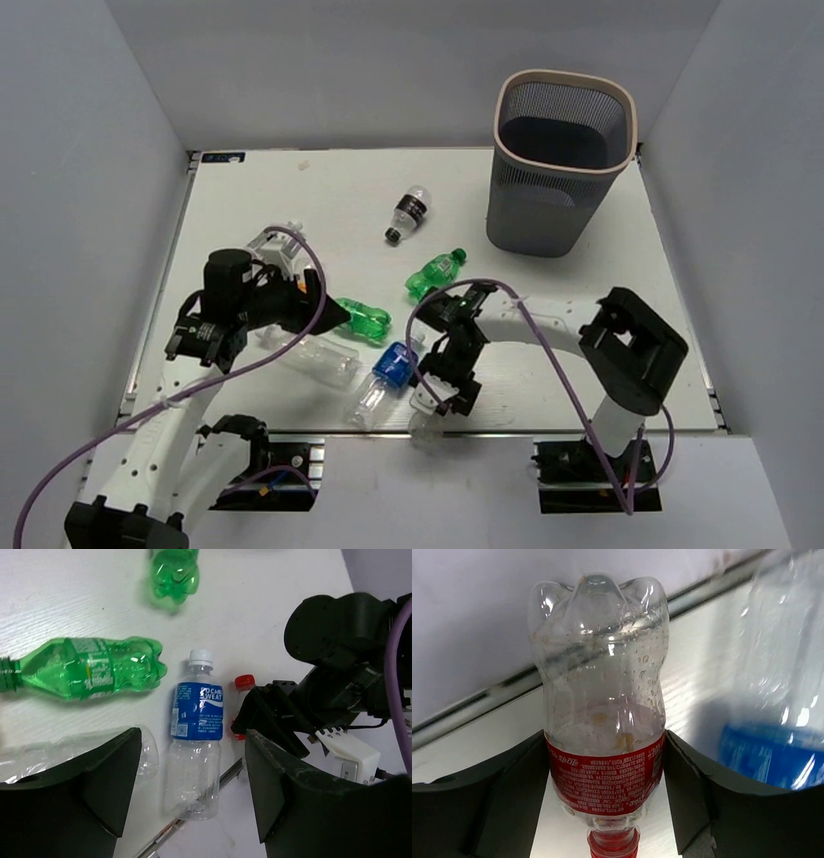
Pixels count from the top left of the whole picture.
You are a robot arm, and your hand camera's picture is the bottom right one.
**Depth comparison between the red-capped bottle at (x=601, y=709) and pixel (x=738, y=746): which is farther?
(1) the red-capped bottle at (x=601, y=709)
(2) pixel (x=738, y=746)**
2

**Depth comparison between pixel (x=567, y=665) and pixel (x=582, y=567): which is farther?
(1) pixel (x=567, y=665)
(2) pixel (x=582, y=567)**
2

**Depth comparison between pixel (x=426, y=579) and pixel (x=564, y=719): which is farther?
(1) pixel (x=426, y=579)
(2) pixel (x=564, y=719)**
1

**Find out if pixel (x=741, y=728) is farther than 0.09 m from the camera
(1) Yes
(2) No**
1

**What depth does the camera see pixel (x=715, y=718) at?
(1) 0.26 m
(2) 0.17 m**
2

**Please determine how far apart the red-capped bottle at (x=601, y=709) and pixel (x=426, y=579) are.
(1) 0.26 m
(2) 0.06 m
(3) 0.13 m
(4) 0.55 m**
3

